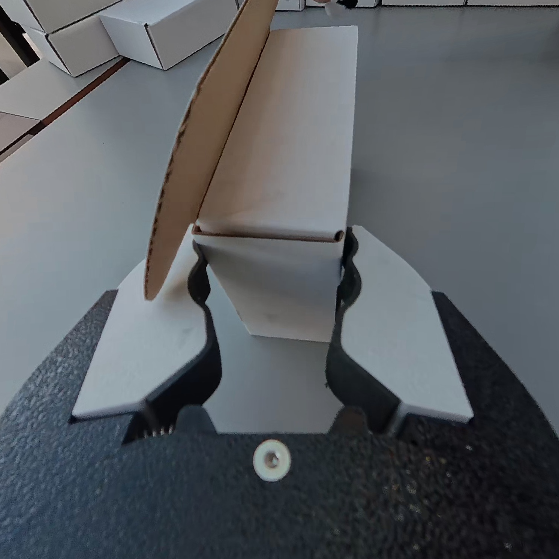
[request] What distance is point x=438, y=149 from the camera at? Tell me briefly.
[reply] 25.1 centimetres.
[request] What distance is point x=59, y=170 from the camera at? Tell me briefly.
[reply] 30.0 centimetres.
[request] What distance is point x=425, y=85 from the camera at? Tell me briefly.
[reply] 29.6 centimetres.
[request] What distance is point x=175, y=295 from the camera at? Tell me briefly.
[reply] 8.7 centimetres.
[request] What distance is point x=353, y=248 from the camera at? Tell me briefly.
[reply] 11.1 centimetres.
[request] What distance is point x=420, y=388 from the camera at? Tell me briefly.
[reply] 6.7 centimetres.
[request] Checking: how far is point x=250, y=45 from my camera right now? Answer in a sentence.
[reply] It's 11.6 centimetres away.
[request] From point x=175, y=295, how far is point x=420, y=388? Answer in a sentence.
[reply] I'd say 6.6 centimetres.
